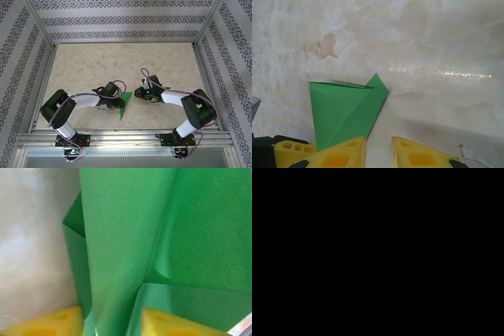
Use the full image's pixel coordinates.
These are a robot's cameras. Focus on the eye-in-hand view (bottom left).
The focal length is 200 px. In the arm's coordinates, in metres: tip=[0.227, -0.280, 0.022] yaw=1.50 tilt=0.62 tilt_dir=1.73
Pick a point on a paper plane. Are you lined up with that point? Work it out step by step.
Paper plane: pixel (155, 221)
Where the gripper would land if lowered vertically: (112, 317)
Error right in the image ~ 0.018 m
Error up in the image ~ 0.044 m
Image right, in the arm's axes = (cos(yaw), sin(yaw)) = (cos(1.50), sin(1.50)) = (0.071, 0.997)
Image up, in the arm's axes = (-sin(yaw), cos(yaw)) = (-0.997, 0.071)
Move = error right * image right + error up * image up = 0.018 * (0.071, 0.997) + 0.044 * (-0.997, 0.071) = (-0.043, 0.021) m
Target = tip + move = (0.227, -0.280) + (-0.043, 0.021) = (0.184, -0.259) m
Length of the move = sqrt((-0.043)**2 + 0.021**2) = 0.048 m
Lined up (within 0.02 m)? 0.048 >= 0.02, so no
